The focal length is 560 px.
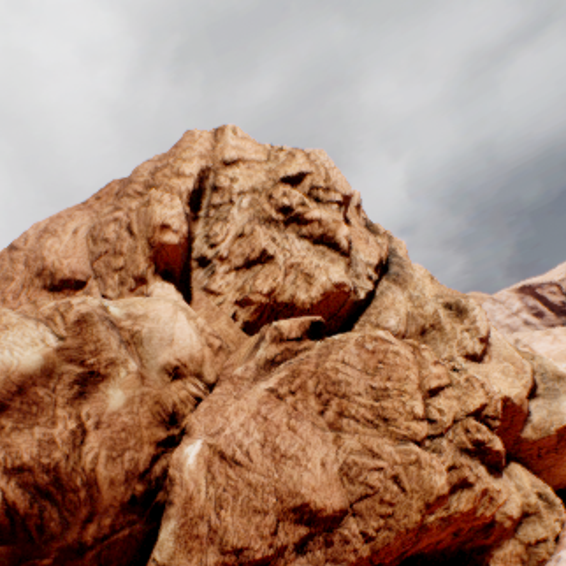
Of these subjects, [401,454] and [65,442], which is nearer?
[65,442]

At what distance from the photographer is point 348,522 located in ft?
60.0

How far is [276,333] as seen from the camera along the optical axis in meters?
22.5

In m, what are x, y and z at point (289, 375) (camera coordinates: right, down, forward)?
(0.21, 3.48, 20.55)

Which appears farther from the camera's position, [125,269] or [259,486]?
[125,269]

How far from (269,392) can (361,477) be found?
14.6ft

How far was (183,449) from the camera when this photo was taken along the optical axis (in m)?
19.0

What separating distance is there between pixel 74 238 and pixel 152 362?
32.8 ft

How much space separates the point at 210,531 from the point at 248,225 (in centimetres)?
1406

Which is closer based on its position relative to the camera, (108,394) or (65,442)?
(65,442)

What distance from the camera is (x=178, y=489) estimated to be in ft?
58.4

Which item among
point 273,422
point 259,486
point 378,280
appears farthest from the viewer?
point 378,280

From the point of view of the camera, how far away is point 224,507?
57.7 feet

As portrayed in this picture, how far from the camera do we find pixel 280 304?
25.3 meters

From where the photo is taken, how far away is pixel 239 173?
2835 centimetres

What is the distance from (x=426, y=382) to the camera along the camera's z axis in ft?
68.5

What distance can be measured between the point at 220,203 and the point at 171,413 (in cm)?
1154

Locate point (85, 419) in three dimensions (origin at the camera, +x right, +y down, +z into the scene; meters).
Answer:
(-6.06, 4.19, 16.70)

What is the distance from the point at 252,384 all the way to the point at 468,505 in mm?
9593

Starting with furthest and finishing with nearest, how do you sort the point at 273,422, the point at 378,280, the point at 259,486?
the point at 378,280
the point at 273,422
the point at 259,486

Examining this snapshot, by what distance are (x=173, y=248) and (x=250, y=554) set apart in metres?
12.9

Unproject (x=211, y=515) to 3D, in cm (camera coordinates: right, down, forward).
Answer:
(-236, 767, 1750)

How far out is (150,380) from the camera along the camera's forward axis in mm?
19685
